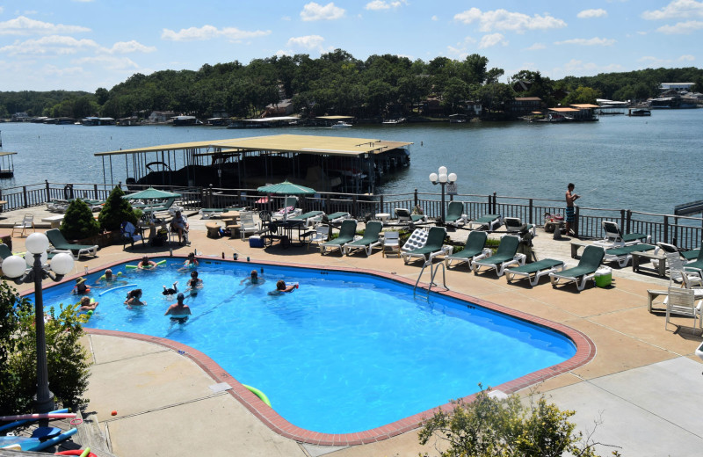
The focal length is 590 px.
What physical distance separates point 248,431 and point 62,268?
130 inches

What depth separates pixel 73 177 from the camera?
73750mm

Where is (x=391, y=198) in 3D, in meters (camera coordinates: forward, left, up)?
(51.41, -3.50, 2.66)

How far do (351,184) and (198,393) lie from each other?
116 ft

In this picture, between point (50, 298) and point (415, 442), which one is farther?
point (50, 298)

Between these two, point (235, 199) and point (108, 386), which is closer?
point (108, 386)

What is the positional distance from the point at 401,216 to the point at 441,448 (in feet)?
48.1

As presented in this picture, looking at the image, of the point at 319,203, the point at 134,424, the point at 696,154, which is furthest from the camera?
the point at 696,154

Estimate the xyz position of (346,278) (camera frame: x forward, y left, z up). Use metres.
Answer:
(17.02, 0.14, -1.44)

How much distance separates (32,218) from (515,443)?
22.6 metres

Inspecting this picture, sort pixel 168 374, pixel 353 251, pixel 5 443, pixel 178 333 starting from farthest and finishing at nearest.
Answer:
pixel 353 251, pixel 178 333, pixel 168 374, pixel 5 443

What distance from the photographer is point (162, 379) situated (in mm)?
9867

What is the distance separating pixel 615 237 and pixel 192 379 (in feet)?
41.8

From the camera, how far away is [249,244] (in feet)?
67.9

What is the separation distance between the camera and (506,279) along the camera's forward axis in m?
15.5

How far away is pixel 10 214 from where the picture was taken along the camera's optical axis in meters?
26.1

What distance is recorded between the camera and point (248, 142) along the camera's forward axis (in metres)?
35.5

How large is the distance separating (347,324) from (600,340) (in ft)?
19.2

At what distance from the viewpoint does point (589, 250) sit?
1497 cm

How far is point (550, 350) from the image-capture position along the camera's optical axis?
38.2 feet

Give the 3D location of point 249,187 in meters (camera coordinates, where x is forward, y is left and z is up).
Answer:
(37.47, 6.54, 2.61)

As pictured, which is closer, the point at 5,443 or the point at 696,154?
the point at 5,443

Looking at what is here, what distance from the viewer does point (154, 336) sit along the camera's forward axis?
13.1m
